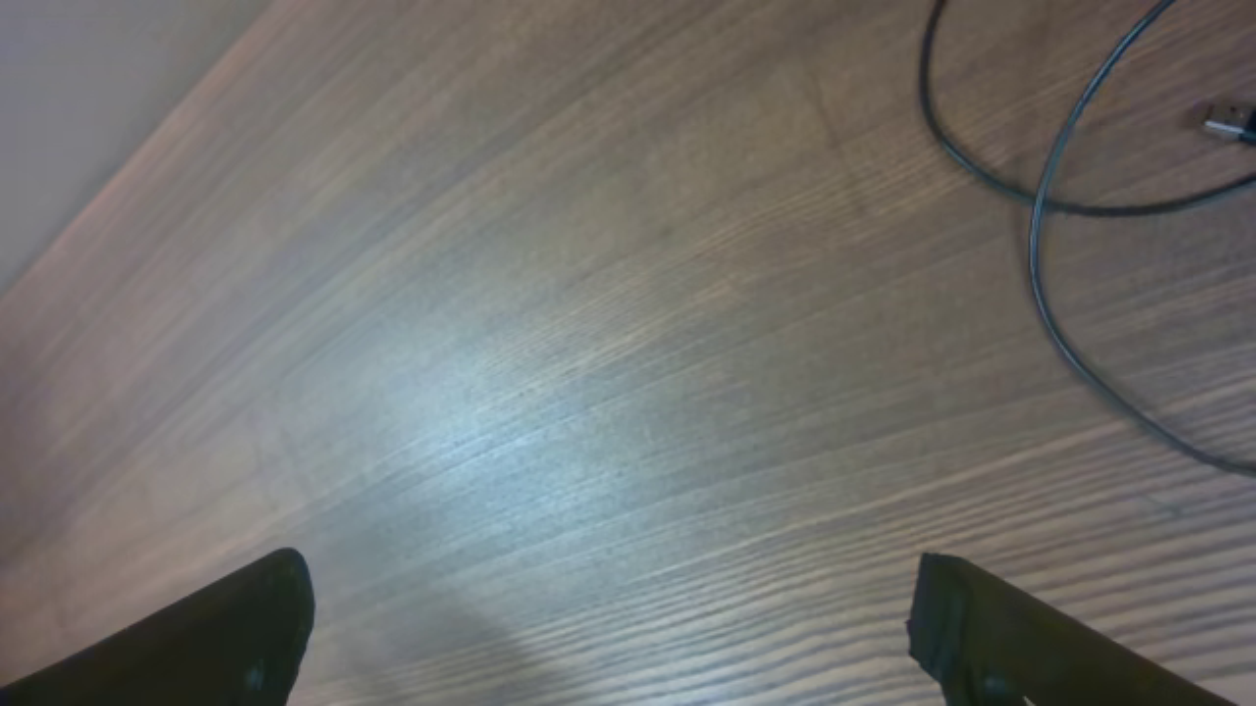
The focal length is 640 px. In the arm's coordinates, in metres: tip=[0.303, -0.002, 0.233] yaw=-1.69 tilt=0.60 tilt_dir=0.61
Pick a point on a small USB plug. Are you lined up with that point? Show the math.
Small USB plug: pixel (1231, 118)
Spot straight below the gripper: (826, 427)
Offset right in the picture: about 0.154 m
Offset up in the picture: about 0.131 m
Picture right, in the arm's axes = (cos(yaw), sin(yaw)) = (cos(-1.69), sin(-1.69)) = (-0.119, -0.993)
Picture up, in the arm's axes = (-sin(yaw), cos(yaw)) = (0.993, -0.119)
Move = offset right * picture right + offset up * picture up = 0.154 * (-0.119, -0.993) + 0.131 * (0.993, -0.119) = (0.112, -0.169) m
Goal = tip + move = (0.303, -0.002) + (0.112, -0.169) = (0.415, -0.171) m
Distance to move = sqrt(0.112^2 + (-0.169)^2) = 0.203 m
Lined up (within 0.02 m)? 0.203 >= 0.02, so no
